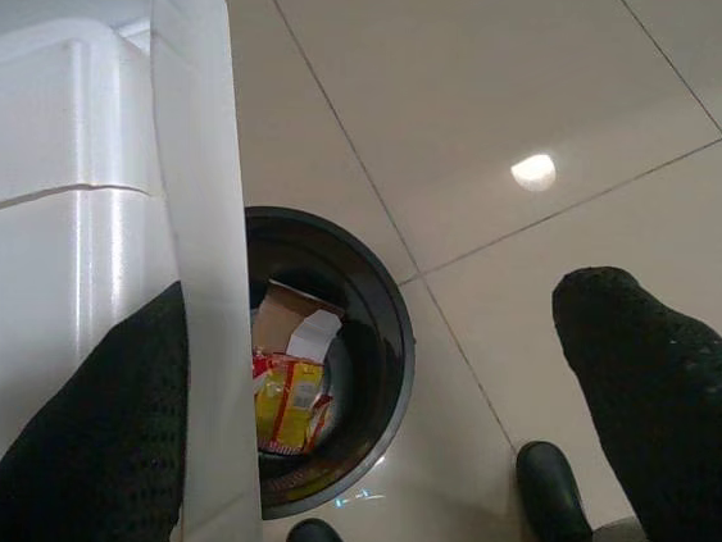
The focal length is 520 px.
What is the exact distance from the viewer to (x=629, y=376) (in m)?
0.081

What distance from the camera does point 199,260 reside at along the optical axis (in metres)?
0.097

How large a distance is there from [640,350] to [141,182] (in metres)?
0.109

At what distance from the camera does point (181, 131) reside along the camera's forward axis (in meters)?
0.101

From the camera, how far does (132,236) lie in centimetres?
11.6

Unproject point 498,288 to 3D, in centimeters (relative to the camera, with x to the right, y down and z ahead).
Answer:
(18.7, 2.4, 71.7)

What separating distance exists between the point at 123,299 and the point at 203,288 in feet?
0.089

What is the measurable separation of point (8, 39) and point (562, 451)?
0.699m

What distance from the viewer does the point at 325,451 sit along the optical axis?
0.545 metres

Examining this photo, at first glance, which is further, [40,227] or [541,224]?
[541,224]

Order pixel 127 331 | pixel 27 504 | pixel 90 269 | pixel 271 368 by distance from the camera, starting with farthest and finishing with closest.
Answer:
pixel 271 368 > pixel 90 269 > pixel 127 331 > pixel 27 504

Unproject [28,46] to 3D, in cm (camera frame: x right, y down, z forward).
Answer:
(-8.5, -5.8, 13.1)

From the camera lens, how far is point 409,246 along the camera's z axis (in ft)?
2.378

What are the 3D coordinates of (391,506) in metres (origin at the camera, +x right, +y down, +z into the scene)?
(0.037, 0.285, 0.637)

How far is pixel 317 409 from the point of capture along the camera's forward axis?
59.9 centimetres

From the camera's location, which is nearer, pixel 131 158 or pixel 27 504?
pixel 27 504

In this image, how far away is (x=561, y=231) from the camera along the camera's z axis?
2.463 feet

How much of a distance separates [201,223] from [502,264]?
0.667 metres

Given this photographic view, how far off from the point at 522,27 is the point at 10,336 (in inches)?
36.13

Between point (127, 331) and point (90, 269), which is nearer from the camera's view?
point (127, 331)

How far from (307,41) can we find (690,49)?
0.634 meters

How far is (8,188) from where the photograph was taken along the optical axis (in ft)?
0.389

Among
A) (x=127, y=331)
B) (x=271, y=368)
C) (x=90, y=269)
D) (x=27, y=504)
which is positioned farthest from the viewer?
(x=271, y=368)
